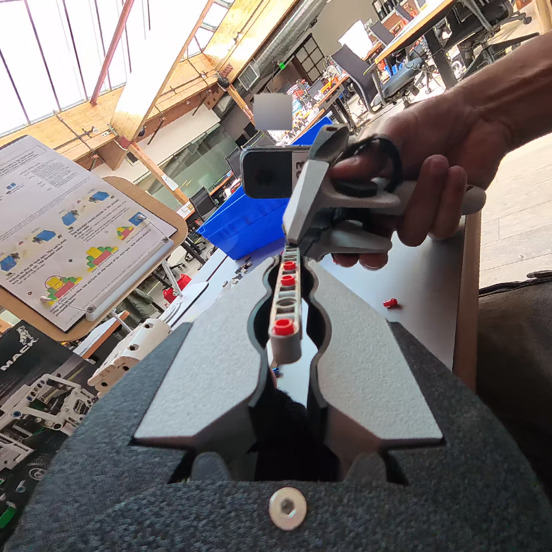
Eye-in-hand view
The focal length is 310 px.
I'm wondering how far the white table at pixel (422, 278) is from the loose small red peg at pixel (390, 303). Use a full sentence.
Answer: The 3D distance between the loose small red peg at pixel (390, 303) and the white table at pixel (422, 278) comes to 3.2 centimetres.
Between the wooden stand at pixel (149, 206) and the loose small red peg at pixel (390, 303), what's closest to the camera? Use a full sentence.
Answer: Of the loose small red peg at pixel (390, 303) and the wooden stand at pixel (149, 206), the one nearer the lens is the loose small red peg.
Is the camera more than 42 centimetres away from point (101, 382)? Reply YES or NO.
Answer: NO.
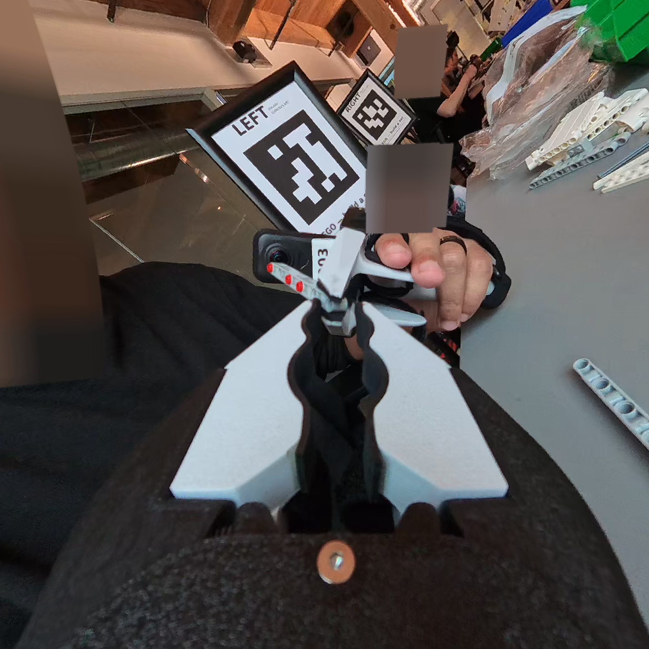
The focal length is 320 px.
I'm wondering how far the grey table at pixel (582, 286) is from the framed marker sign at pixel (298, 162). Use a full sentence.
Answer: The 3D distance between the framed marker sign at pixel (298, 162) and the grey table at pixel (582, 286) comes to 50.1 centimetres.
Between the grey table at pixel (582, 286) and the framed marker sign at pixel (298, 162), what's closest to the camera? Use a full sentence.
Answer: Of the framed marker sign at pixel (298, 162) and the grey table at pixel (582, 286), the one nearer the lens is the grey table.
Is the camera more than 20 centimetres away from point (237, 465)? Reply YES or NO.
Answer: NO.
